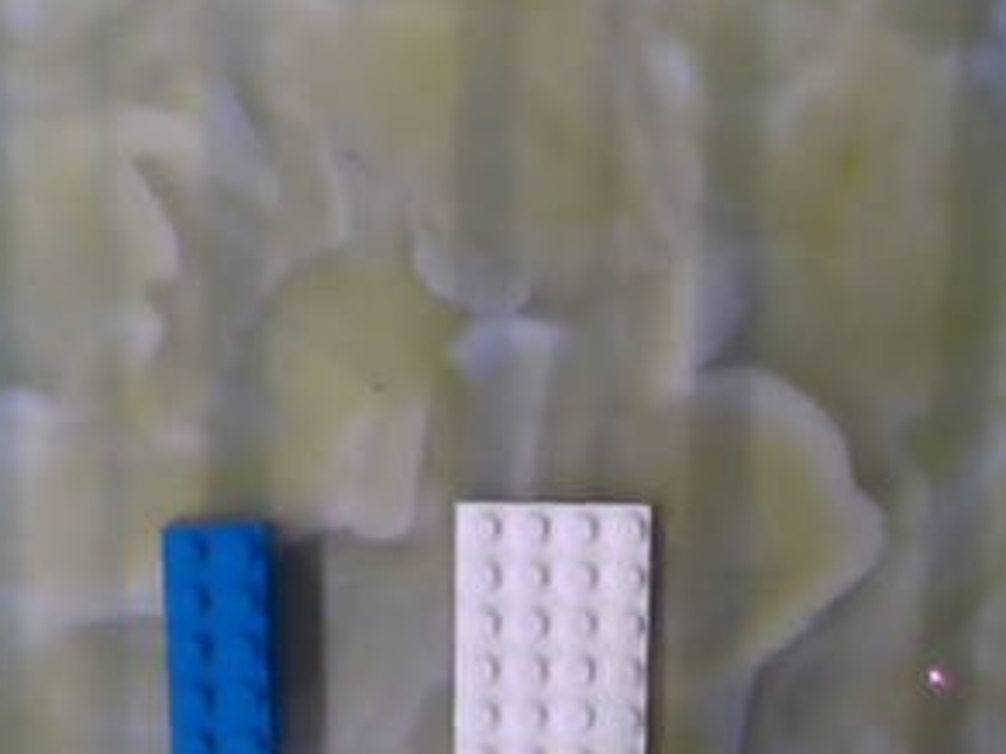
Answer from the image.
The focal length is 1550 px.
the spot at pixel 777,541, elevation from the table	0.0 in
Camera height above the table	10.1 in
